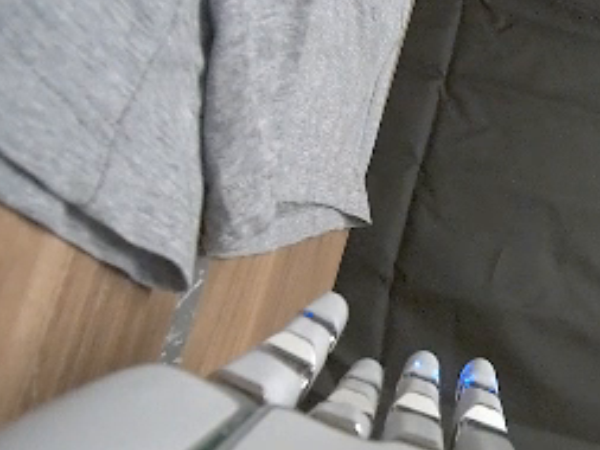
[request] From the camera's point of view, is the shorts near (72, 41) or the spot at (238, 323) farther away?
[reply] the spot at (238, 323)
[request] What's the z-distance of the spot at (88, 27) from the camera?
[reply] 157 mm
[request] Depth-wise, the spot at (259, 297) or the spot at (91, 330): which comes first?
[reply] the spot at (91, 330)
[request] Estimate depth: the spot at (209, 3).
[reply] 207 mm
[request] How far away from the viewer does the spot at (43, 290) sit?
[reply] 170 mm
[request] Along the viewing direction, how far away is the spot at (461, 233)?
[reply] 478 mm
